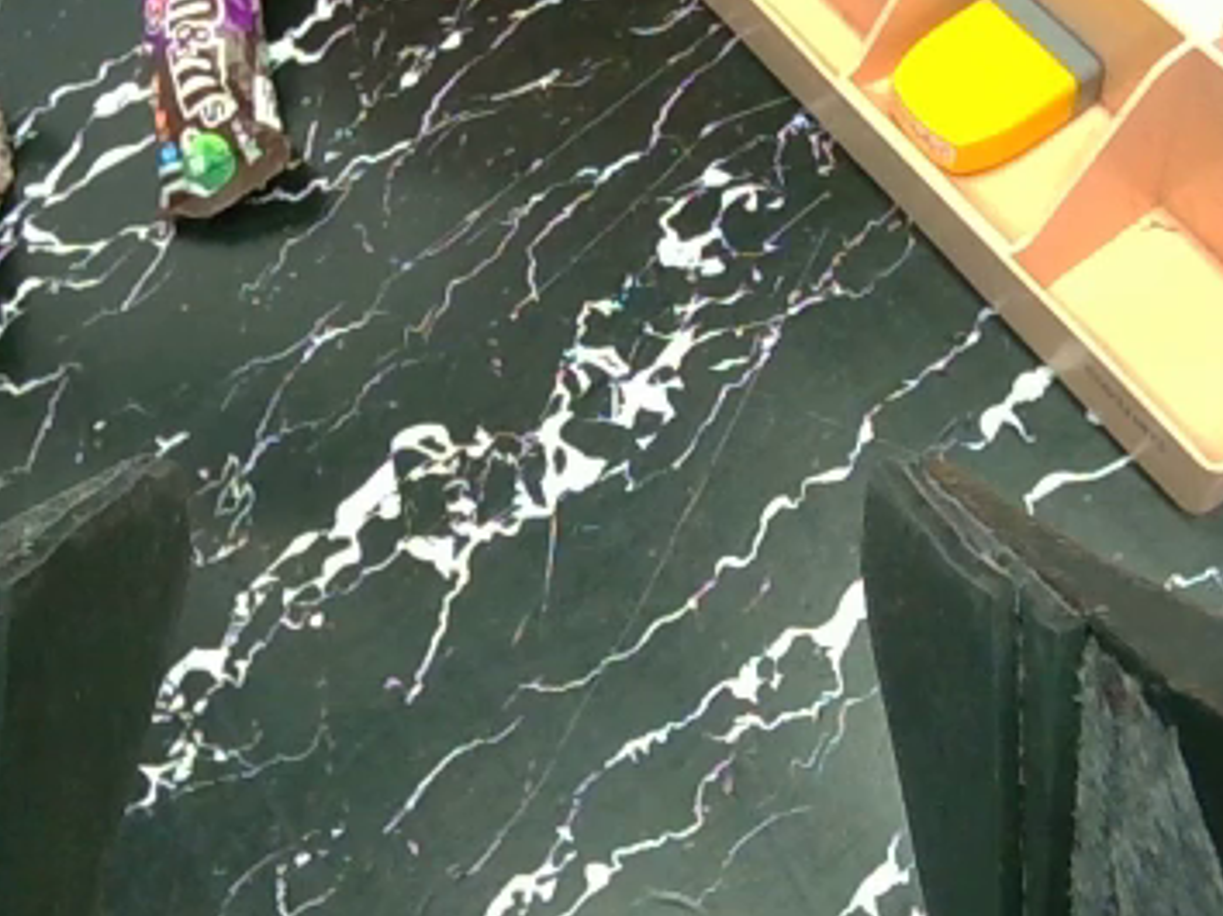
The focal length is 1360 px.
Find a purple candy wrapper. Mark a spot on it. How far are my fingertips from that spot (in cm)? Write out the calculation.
Where the fingertips would meet: pixel (526, 480), depth ≈ 14.9 cm
Purple candy wrapper: pixel (219, 115), depth ≈ 50.8 cm
Ahead = object depth - fingertip depth = 50.8 - 14.9 = 35.9 cm
Right of the fingertips ≈ -13.4 cm
Down from the fingertips ≈ -9.6 cm
Total distance = √(ahead² + right² + down²) = √(35.9² + (-13.4)² + (-9.6)²) = 39.5 cm
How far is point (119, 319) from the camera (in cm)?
51.2
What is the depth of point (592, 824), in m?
0.40
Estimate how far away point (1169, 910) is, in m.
0.08
